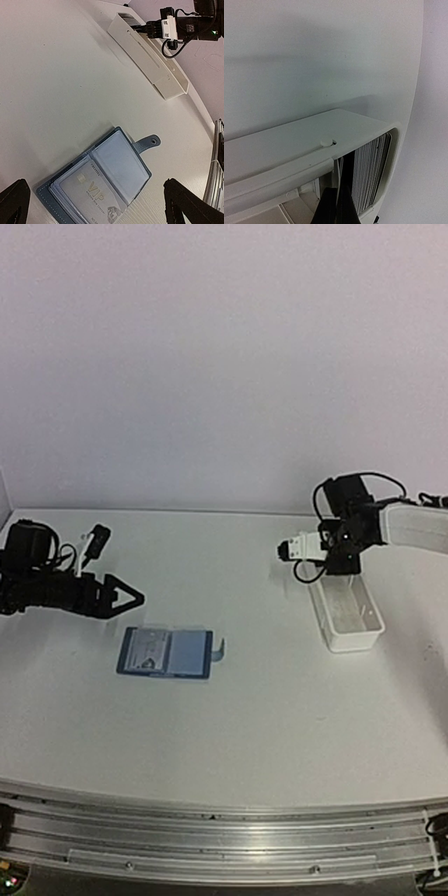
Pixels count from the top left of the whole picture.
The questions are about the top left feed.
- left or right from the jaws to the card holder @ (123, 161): right
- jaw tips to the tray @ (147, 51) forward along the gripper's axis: 31.9 centimeters
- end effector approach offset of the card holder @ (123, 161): 10.9 centimeters
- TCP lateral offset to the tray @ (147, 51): 12.3 centimeters to the right
